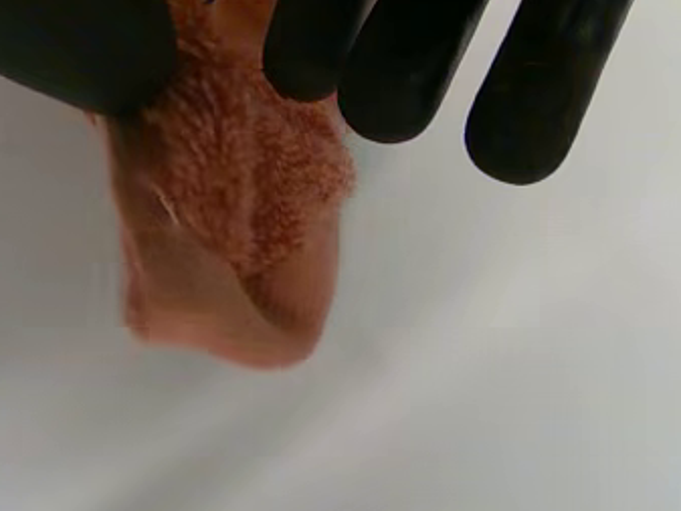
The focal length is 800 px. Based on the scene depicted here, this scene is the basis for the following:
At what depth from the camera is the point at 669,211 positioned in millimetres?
294

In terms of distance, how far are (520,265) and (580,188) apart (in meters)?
0.036

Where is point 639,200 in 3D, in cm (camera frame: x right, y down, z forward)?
(10.5, -2.0, 28.9)

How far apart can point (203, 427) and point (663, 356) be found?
0.164 m

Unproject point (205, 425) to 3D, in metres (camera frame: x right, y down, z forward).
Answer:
(-0.039, 0.048, 0.232)

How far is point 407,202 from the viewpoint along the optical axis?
25.2 cm

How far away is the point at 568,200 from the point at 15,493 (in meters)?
0.194

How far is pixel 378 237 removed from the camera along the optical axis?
249mm

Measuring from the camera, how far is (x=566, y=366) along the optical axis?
278 millimetres

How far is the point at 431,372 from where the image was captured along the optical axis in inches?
10.19

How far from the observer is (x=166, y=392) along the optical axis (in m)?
0.227

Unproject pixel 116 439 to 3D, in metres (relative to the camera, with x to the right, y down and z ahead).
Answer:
(-0.062, 0.051, 0.223)

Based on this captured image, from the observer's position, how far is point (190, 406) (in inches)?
9.06

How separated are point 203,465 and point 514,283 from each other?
114mm

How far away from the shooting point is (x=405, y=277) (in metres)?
0.253

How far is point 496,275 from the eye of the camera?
10.46 inches

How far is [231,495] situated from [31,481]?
56 mm

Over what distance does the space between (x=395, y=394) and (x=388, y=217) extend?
0.055m
